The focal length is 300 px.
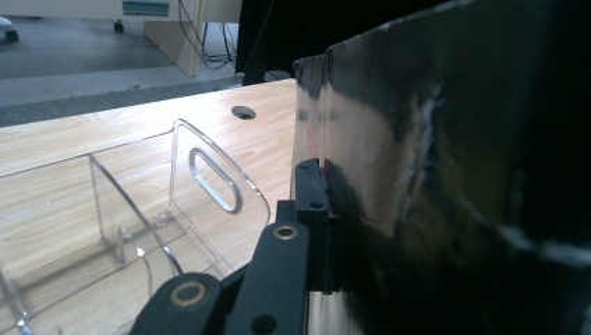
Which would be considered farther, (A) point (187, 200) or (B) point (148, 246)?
(A) point (187, 200)

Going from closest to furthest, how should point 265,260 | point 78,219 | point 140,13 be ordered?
point 265,260, point 78,219, point 140,13

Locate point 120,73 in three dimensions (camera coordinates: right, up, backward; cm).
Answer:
(-92.6, 49.8, -158.5)

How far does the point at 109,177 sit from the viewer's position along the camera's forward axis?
0.779 ft

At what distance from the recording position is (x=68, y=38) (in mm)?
1670

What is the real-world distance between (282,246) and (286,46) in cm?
177.4

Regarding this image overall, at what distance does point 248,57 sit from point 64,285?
1513 mm

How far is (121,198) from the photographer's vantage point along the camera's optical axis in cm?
23.7

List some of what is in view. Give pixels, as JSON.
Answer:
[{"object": "magazine", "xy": [434, 173]}]

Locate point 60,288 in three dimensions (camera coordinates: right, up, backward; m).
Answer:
(-0.222, -0.114, -0.283)

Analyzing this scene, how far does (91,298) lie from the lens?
0.936 feet

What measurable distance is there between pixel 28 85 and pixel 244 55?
971 mm

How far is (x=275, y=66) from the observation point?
69.25 inches

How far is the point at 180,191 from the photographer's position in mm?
347

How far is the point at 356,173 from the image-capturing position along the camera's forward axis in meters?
0.08

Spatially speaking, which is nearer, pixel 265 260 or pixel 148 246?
pixel 265 260

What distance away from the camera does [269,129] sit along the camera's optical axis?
1.935ft

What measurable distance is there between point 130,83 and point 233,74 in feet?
2.07
